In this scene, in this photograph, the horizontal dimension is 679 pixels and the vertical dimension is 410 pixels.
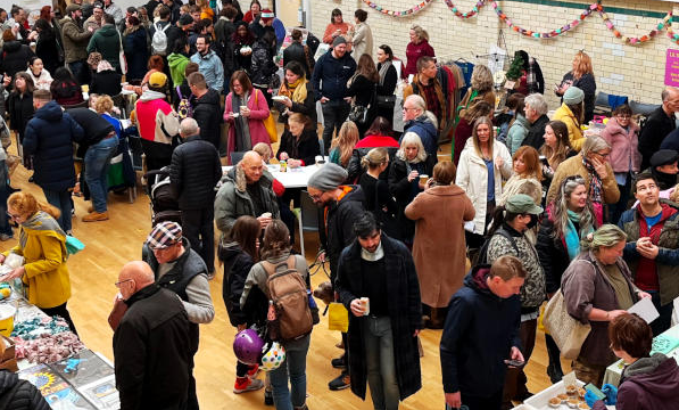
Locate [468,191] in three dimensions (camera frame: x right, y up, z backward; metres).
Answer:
(1.09, 0.11, -7.60)

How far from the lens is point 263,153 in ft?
27.0

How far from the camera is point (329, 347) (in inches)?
291

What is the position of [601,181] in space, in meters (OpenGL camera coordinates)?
(1.99, 0.18, -6.76)

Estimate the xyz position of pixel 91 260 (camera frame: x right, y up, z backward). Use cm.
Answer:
(-251, -56, -932)

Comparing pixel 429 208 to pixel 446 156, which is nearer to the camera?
pixel 429 208

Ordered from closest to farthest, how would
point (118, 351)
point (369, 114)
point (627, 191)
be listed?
point (118, 351) < point (627, 191) < point (369, 114)

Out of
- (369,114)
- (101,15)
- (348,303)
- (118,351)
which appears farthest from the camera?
(101,15)

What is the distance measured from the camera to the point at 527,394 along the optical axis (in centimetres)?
621

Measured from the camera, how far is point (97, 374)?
5.62 meters

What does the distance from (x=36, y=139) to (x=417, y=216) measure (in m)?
4.27

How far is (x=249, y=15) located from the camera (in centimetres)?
1549

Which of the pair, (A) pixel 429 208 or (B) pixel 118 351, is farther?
(A) pixel 429 208

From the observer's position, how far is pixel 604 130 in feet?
27.6

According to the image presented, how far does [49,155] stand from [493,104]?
4.40 metres

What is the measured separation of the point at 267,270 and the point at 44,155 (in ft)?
14.5

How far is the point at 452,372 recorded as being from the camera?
4.88 meters

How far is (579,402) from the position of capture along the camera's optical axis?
195 inches

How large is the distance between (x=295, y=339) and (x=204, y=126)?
4.44 meters

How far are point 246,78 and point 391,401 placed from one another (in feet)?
15.2

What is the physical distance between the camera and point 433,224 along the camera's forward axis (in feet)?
22.0

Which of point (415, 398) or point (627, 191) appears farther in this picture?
point (627, 191)

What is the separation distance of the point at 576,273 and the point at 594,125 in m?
4.90
